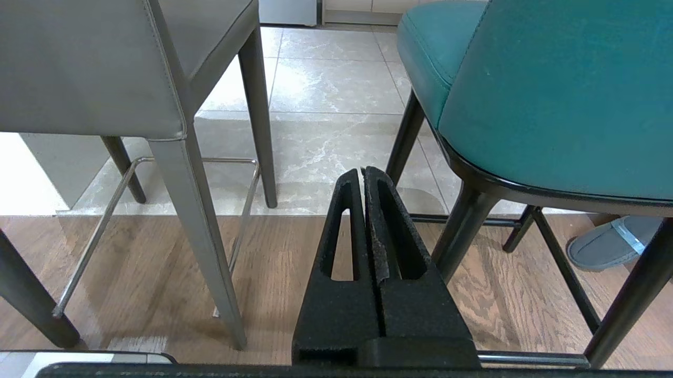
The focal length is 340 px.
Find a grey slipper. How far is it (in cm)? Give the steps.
Location: (612, 241)
Edge pixels: (608, 222), (625, 263)
Size in the image = √((625 − 608)² + (263 − 222)²) = 44 px
Real size ≈ 10.6 cm
Distance = focal length × real size / size in the image = 340 × 10.6 / 44 = 81.9 cm
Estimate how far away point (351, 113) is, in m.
1.387
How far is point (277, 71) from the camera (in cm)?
164.7
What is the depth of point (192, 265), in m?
0.829
